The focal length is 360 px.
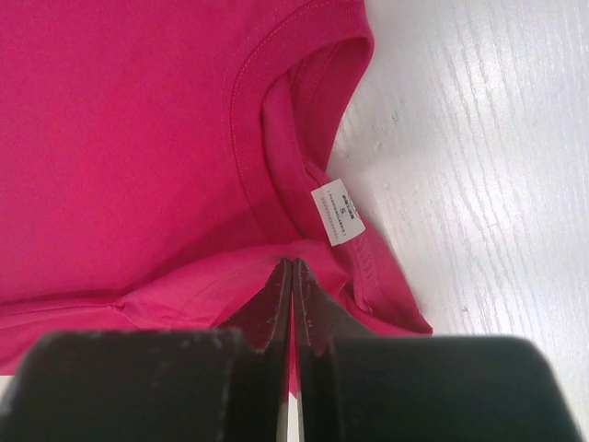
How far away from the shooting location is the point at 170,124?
8.07 inches

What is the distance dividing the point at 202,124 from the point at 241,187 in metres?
0.041

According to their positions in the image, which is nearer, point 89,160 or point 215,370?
point 215,370

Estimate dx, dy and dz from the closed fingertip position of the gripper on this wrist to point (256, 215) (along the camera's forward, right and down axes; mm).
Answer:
(69, -21, -23)

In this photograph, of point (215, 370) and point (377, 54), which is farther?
point (377, 54)

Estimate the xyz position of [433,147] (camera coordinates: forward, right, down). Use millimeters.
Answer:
(173, 67, -36)

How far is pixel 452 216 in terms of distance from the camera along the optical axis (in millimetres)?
185

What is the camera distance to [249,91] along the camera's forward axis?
6.74 inches

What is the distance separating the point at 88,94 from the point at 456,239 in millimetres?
225

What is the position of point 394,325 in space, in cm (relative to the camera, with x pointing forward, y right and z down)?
(20.3, 5.7, 5.8)

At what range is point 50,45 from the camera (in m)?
0.208

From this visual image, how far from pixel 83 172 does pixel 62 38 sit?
0.265ft

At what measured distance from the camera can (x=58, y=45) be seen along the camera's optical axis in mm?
206

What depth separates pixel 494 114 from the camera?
0.524ft

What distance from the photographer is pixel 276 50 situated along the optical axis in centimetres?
15.6

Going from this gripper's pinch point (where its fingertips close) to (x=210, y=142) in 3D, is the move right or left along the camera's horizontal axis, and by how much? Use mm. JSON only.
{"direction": "left", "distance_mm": 45}

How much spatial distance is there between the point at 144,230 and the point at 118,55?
11.4cm

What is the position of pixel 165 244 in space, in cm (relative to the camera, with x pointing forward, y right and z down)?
(25.9, -9.2, 1.5)

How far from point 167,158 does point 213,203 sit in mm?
38

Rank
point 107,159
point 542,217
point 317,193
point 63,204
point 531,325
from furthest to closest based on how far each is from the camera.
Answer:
point 63,204 → point 107,159 → point 531,325 → point 542,217 → point 317,193

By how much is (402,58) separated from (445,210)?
0.077 metres

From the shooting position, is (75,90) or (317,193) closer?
(317,193)

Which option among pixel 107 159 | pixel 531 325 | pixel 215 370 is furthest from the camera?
pixel 107 159

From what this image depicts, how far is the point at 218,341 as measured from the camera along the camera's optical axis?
34 millimetres

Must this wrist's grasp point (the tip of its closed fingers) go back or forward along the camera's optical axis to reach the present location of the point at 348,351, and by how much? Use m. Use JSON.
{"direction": "back", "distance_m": 0.116}

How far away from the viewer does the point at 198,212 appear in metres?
0.234

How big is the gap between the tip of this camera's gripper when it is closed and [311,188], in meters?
0.050
